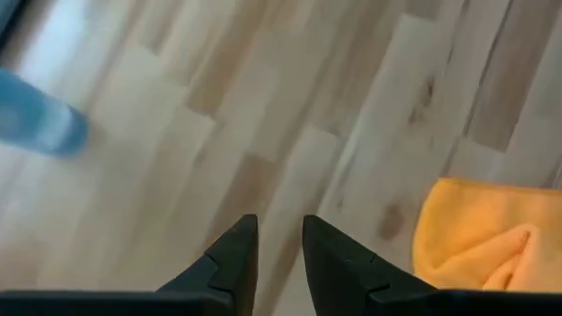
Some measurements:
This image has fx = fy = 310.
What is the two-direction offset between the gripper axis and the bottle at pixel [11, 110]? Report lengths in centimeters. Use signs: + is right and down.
[-20.6, -2.1]
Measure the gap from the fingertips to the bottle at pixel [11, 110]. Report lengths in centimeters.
25.7
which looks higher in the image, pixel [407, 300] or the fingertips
the fingertips
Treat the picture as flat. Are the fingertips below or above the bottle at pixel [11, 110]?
below
